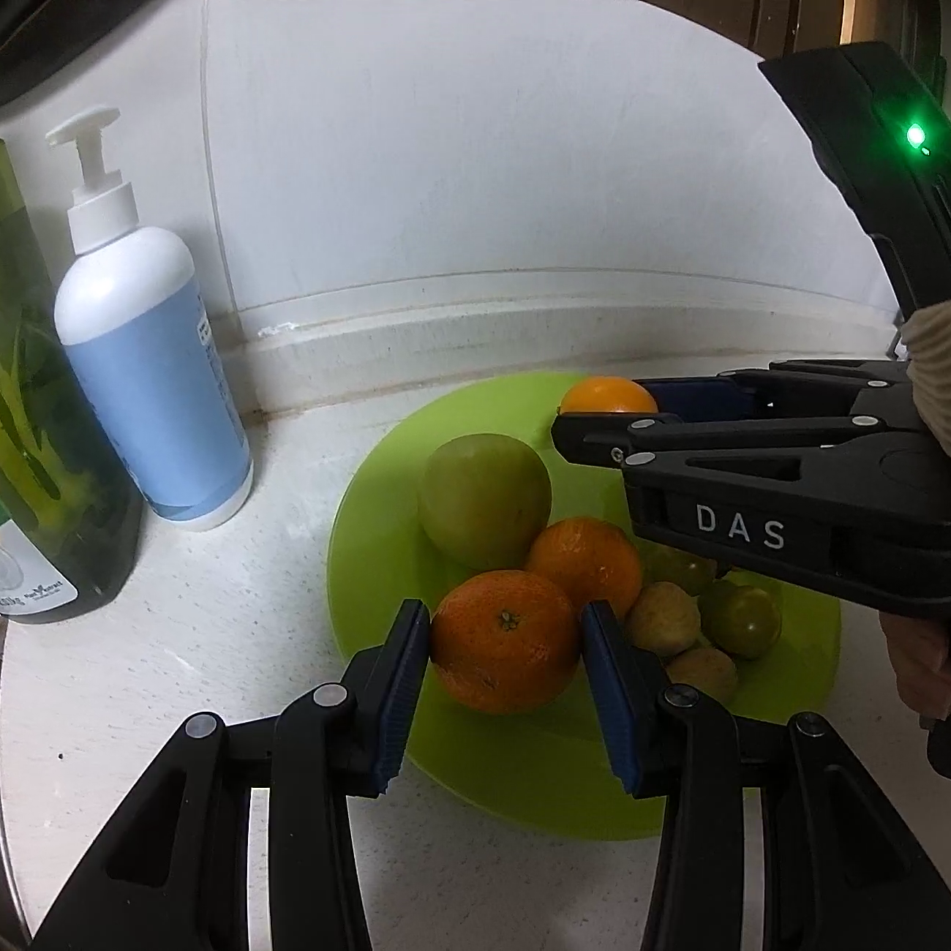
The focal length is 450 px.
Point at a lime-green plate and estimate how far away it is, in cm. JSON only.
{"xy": [379, 505], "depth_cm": 17.7}
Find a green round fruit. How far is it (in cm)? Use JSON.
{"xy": [741, 619], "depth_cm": 14.5}
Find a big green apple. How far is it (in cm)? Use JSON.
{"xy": [485, 502], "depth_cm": 14.8}
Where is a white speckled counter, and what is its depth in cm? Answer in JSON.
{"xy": [167, 659], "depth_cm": 13.8}
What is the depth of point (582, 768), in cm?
12.1
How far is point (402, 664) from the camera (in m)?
0.090
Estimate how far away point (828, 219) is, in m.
0.263
